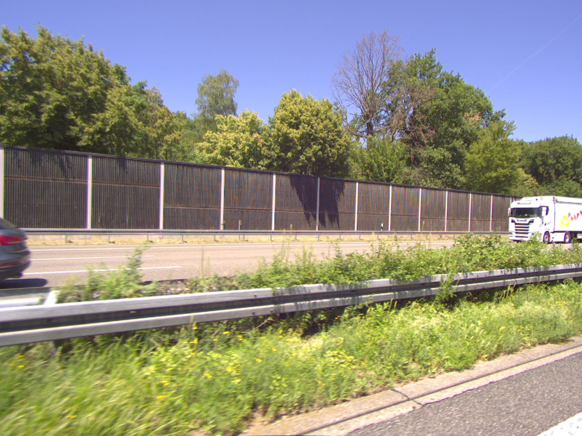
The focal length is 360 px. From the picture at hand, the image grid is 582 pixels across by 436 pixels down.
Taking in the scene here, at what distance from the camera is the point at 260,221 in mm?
26423

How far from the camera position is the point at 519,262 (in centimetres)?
674

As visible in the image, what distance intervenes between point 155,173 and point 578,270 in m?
21.2

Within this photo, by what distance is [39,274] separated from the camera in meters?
6.42

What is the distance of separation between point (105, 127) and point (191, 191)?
6091 mm

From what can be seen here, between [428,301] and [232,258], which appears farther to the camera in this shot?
[232,258]

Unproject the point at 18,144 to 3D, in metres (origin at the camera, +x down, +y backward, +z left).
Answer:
(-3.74, -19.08, 14.47)

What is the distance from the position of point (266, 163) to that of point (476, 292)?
2372 centimetres

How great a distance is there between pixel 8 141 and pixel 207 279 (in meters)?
24.4

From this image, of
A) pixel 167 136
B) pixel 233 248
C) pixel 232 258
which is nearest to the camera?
pixel 232 258

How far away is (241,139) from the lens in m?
26.7

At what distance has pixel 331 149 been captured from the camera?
27.5 meters

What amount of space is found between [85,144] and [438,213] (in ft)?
103

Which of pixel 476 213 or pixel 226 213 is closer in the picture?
pixel 226 213

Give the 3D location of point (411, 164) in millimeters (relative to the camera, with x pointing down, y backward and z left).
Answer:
(-7261, -49996, -16769)

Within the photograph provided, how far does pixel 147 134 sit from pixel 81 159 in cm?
2386

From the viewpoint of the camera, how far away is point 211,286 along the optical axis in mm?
4206

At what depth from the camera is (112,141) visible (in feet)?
76.9

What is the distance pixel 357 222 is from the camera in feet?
102

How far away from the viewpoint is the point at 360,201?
31205 mm

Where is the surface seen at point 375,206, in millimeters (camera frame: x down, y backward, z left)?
(-1026, -32087, -7550)

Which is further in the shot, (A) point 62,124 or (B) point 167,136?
(B) point 167,136

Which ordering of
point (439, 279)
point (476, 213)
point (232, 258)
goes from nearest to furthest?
1. point (439, 279)
2. point (232, 258)
3. point (476, 213)
